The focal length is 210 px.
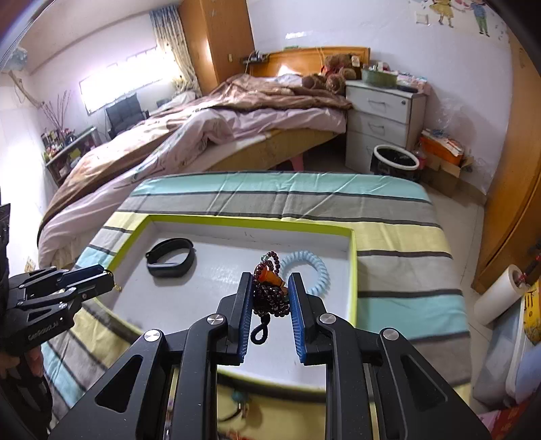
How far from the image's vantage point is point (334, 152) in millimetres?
1386

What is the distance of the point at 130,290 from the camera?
213mm

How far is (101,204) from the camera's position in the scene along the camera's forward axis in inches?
20.71

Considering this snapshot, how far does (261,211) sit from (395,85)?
1058 millimetres

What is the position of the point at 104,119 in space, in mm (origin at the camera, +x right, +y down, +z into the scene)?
(-2034, -1339, 1711)

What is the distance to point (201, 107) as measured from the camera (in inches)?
55.63

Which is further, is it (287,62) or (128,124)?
(128,124)

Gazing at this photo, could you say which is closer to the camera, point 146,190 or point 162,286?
point 162,286

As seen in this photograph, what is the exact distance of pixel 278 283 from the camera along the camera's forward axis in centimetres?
11.8

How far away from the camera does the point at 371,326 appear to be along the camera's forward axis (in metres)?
0.153

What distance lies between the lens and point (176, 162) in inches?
25.86

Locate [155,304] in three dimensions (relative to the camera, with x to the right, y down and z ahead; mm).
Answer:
(-128, 87, 197)

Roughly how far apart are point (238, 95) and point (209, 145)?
1.121m

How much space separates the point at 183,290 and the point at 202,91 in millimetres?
2809

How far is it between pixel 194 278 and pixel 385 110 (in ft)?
3.692

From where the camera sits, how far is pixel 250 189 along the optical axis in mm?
326

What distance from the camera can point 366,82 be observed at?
2.672 ft

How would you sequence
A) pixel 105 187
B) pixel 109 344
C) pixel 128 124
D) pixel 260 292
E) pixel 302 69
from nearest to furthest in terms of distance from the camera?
pixel 260 292 → pixel 109 344 → pixel 105 187 → pixel 302 69 → pixel 128 124

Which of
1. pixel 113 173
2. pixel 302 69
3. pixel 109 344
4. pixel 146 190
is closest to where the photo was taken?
pixel 109 344

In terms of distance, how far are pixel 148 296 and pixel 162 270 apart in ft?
0.124

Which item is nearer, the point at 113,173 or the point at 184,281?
the point at 184,281

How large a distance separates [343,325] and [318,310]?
1.5 centimetres

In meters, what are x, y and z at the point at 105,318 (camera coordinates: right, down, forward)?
(-0.208, 0.116, 0.185)
